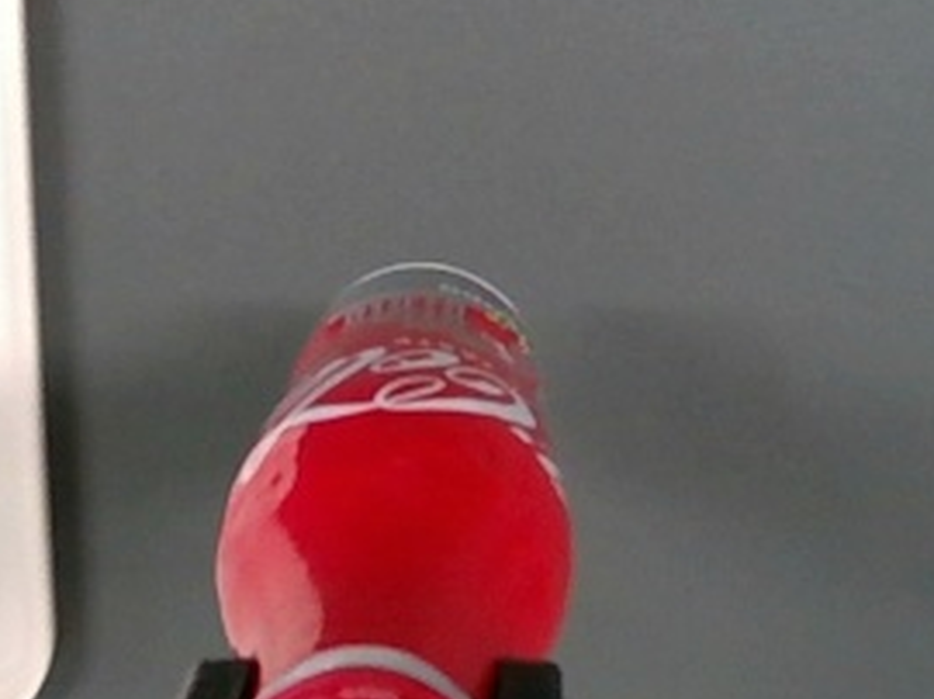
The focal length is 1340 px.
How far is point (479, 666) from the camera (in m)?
0.163
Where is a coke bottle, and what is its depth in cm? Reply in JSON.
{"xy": [399, 527], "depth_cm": 17.9}
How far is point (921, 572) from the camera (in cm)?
38.4
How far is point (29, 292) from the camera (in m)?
0.375
